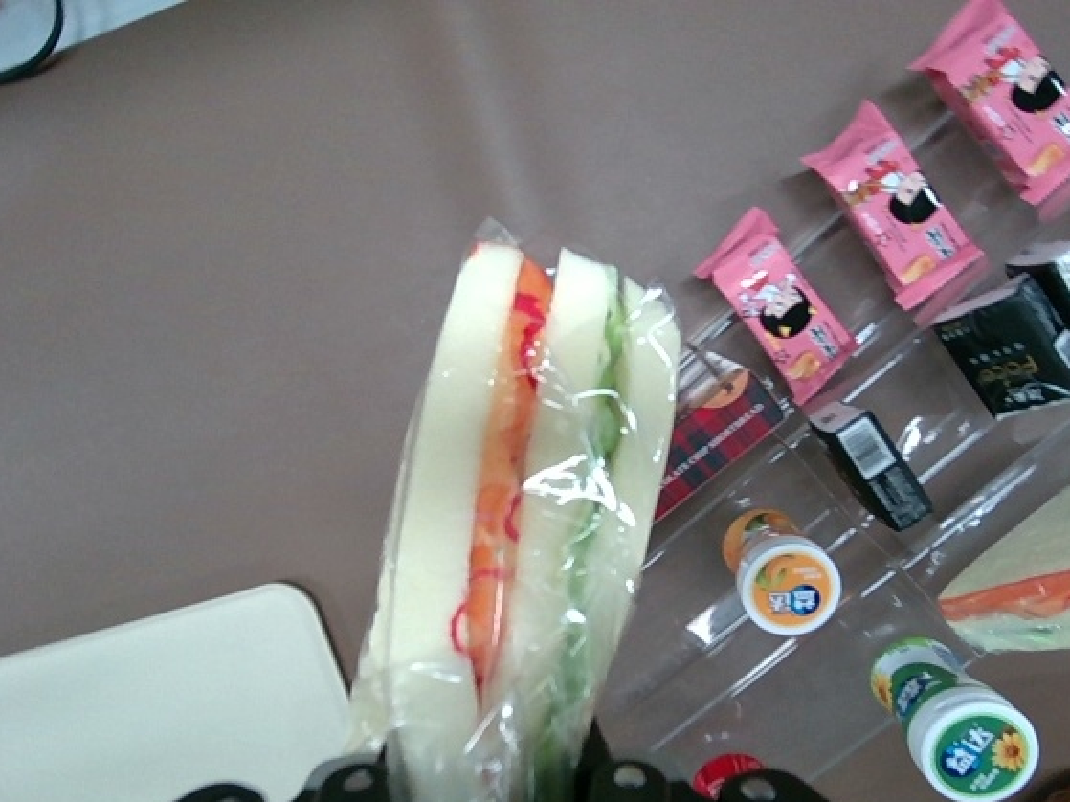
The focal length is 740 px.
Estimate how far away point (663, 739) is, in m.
0.599
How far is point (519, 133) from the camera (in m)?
0.540
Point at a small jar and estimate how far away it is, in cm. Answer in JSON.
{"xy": [975, 747], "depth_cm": 35.1}
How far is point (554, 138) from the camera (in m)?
0.539
